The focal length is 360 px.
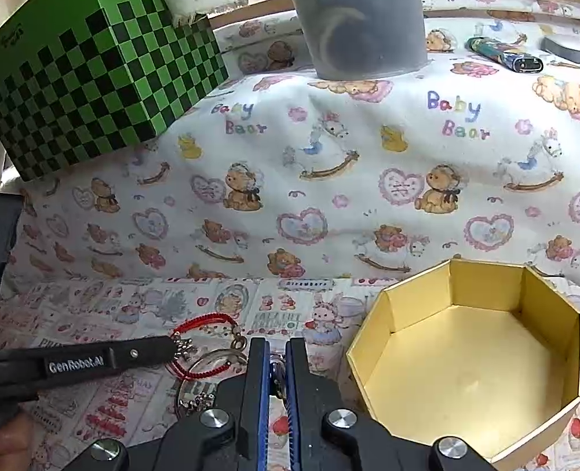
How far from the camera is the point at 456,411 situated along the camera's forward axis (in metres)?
0.155

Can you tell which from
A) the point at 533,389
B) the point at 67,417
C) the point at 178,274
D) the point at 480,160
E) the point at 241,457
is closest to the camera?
the point at 241,457

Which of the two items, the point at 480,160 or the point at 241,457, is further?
the point at 480,160

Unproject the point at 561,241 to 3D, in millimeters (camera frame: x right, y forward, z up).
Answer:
(193, 199, -1)

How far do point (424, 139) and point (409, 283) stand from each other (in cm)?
8.3

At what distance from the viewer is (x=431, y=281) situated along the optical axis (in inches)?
8.01

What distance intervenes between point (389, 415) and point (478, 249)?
5.18 inches

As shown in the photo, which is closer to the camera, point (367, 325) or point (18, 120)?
point (367, 325)

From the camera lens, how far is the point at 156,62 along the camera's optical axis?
202mm

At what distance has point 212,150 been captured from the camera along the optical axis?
0.227 metres

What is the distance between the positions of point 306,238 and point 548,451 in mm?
209

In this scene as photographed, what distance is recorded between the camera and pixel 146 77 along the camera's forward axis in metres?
0.195

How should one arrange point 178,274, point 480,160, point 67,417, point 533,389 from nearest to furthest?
1. point 533,389
2. point 480,160
3. point 67,417
4. point 178,274

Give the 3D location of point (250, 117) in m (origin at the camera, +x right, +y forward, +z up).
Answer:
(-0.024, 0.208, 0.072)

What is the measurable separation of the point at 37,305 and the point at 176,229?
0.760 feet

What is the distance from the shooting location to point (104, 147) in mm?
219

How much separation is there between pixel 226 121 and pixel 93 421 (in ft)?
0.748

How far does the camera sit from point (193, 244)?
0.959 feet

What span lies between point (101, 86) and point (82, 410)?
0.752 feet

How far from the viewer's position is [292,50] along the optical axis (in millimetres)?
274

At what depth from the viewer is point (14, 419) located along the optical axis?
11.4 cm

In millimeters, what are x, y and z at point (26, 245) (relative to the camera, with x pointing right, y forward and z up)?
(-332, 360, -8)

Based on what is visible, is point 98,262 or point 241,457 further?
point 98,262
